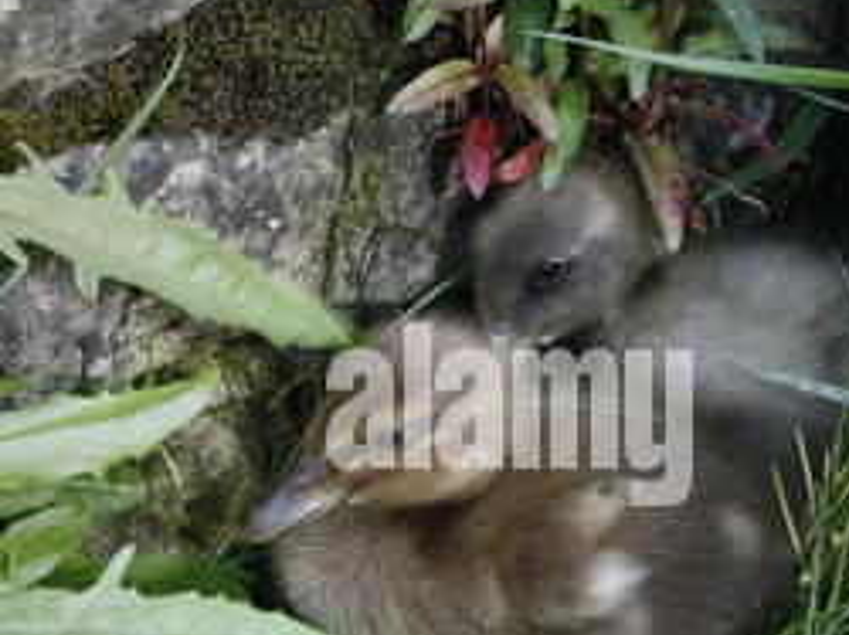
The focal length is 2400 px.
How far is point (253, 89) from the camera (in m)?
0.570
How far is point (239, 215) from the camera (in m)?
0.577
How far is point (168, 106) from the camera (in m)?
0.554
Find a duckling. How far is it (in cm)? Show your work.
Location: (521, 551)
Edges: (276, 490), (779, 599)
Size in the image = sqrt((779 - 276)**2 + (599 - 490)**2) = 515 px
Actual size ~ 12.5 cm
Depth = focal length * actual size / size in the image = 2400 * 12.5 / 515 = 58.3 cm
